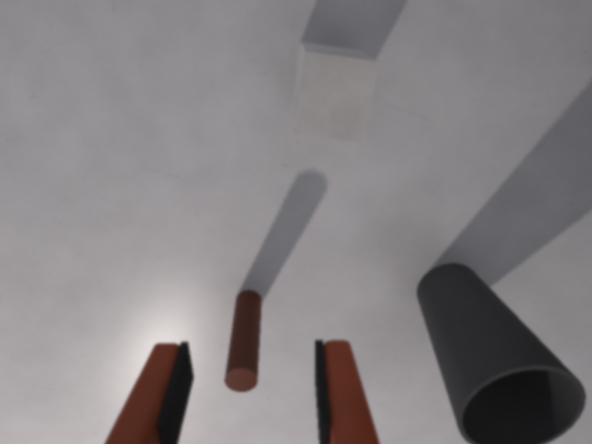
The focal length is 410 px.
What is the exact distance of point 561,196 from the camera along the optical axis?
1.027ft

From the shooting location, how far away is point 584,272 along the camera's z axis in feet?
1.148

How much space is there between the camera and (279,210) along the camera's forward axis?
309 mm

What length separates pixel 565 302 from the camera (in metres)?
0.365

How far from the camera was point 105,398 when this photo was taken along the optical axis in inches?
15.73

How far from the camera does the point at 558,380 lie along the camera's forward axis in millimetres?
268

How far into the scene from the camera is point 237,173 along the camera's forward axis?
293mm

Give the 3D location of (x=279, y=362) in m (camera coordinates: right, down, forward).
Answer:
(-0.015, 0.127, 0.386)

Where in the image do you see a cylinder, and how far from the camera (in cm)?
[244,342], 29.4 cm

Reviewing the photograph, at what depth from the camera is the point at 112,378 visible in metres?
0.387

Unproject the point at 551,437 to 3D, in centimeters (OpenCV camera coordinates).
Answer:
(15.7, 13.1, 26.7)

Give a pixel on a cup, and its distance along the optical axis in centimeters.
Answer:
(487, 354), 25.1 centimeters

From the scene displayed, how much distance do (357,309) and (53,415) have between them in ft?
1.018
